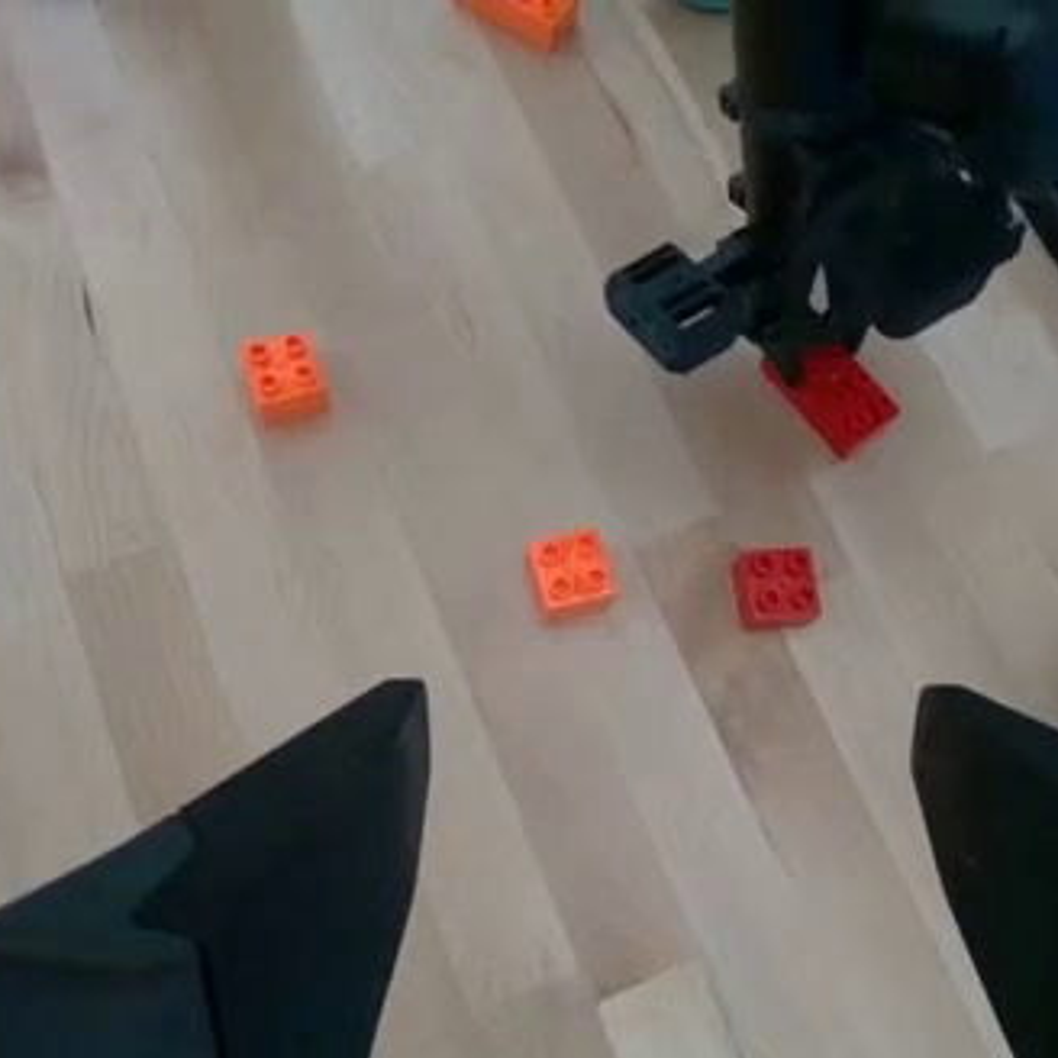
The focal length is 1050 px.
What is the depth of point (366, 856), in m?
0.084
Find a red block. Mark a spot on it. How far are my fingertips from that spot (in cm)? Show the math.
Where the fingertips would meet: at (669, 753), depth ≈ 10.9 cm
Red block: at (772, 569), depth ≈ 46.2 cm
Ahead = object depth - fingertip depth = 46.2 - 10.9 = 35.3 cm
Right of the fingertips ≈ 8.0 cm
Down from the fingertips ≈ -2.1 cm
Total distance = √(ahead² + right² + down²) = √(35.3² + 8.0² + (-2.1)²) = 36.3 cm
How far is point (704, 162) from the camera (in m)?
0.557
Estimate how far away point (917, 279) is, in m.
0.387
